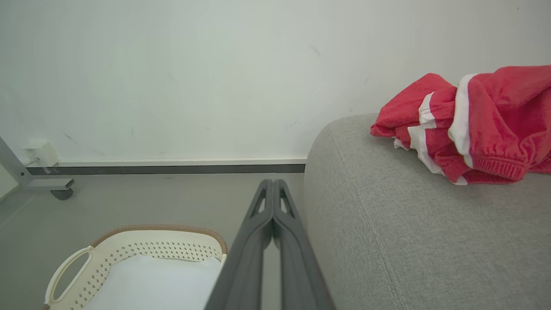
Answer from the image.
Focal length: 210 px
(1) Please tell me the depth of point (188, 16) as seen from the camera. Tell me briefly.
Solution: From the viewpoint of this photo, point (188, 16) is 536mm away.
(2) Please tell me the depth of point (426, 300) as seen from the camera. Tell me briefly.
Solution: From the viewpoint of this photo, point (426, 300) is 165mm away.
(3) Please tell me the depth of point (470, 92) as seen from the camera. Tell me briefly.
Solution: From the viewpoint of this photo, point (470, 92) is 214mm away.
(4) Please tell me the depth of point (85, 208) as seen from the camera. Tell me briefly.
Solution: From the viewpoint of this photo, point (85, 208) is 723mm away.
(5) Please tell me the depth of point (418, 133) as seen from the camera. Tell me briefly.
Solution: From the viewpoint of this photo, point (418, 133) is 249mm away.
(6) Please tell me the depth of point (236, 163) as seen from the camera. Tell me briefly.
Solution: From the viewpoint of this photo, point (236, 163) is 806mm away.
